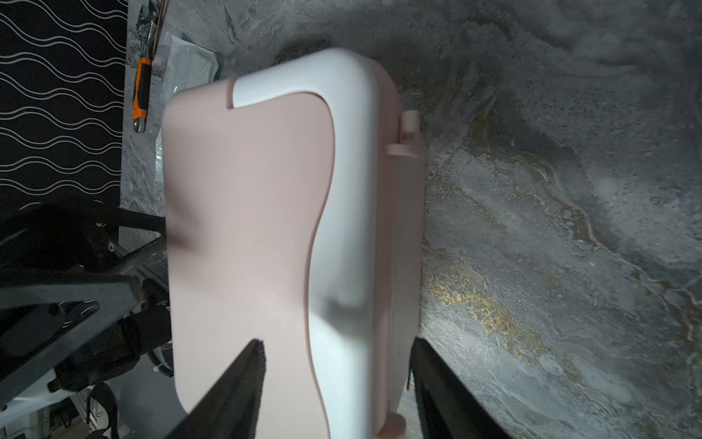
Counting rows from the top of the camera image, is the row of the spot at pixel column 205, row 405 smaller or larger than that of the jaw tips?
The row number is larger for the spot at pixel column 205, row 405.
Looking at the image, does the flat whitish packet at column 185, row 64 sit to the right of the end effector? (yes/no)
No.
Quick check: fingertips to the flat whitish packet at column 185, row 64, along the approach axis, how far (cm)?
About 36.0 cm, forward only.
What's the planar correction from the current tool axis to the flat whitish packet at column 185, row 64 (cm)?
It's 23.6 cm left and 11.2 cm up.
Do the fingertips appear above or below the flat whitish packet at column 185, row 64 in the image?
In the image, the fingertips are below the flat whitish packet at column 185, row 64.
